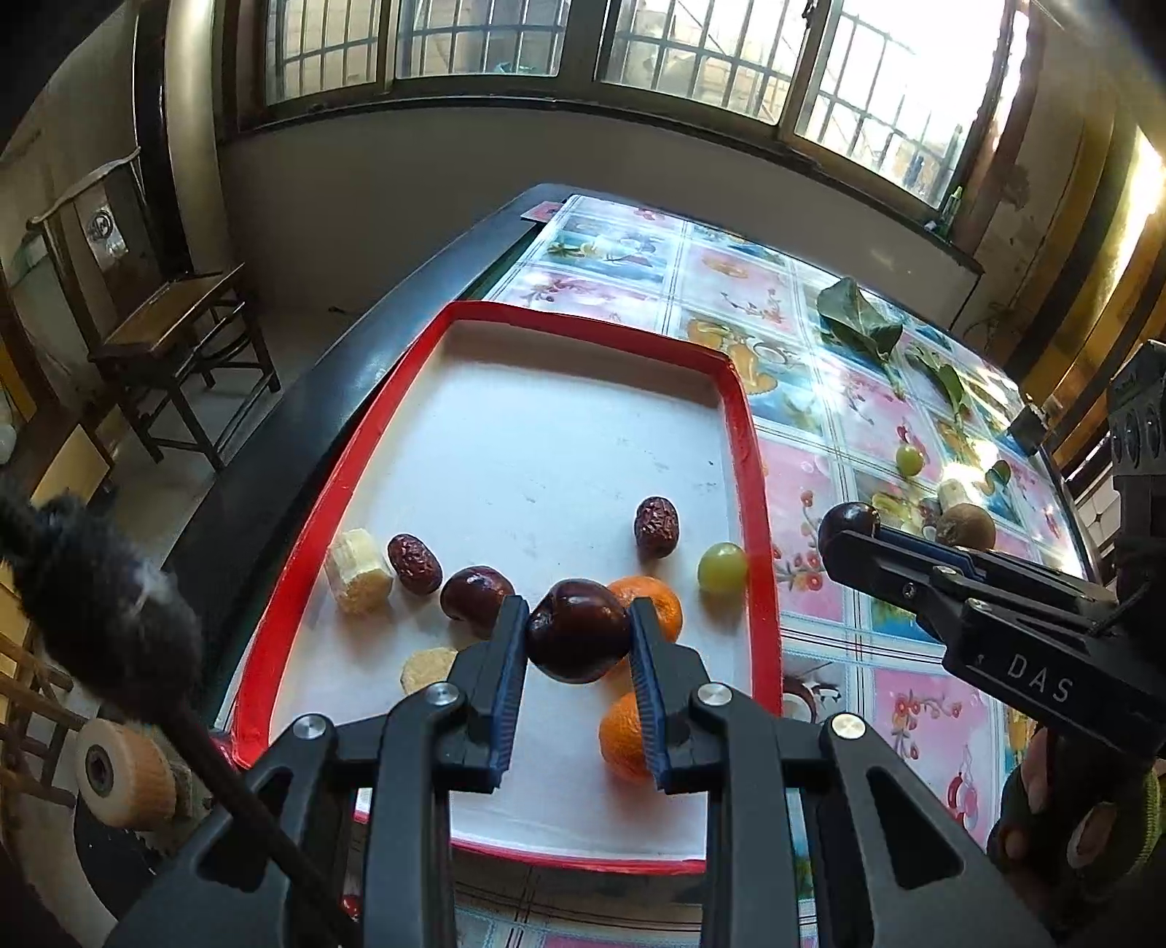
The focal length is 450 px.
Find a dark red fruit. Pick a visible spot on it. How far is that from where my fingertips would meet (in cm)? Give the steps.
Where the fingertips would meet: pixel (577, 610), depth: about 13.1 cm
Dark red fruit: pixel (581, 630), depth: about 10.5 cm
Ahead = object depth - fingertip depth = 10.5 - 13.1 = -2.6 cm
Right of the fingertips: about 0.1 cm
Down from the fingertips: about -0.2 cm
Straight-line distance = sqrt(ahead^2 + right^2 + down^2) = sqrt((-2.6)^2 + 0.1^2 + (-0.2)^2) = 2.6 cm
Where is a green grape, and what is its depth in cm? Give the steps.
Location: (722, 571)
Edges: (722, 542), (722, 594)
Size in the image = 594 - 542 = 52 px
True size: about 2.4 cm
Depth = focal length * true size / size in the image = 450 * 2.4 / 52 = 20.8 cm
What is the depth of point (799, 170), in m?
0.88
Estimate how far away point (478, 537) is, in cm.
20.7
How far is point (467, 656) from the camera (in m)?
0.09
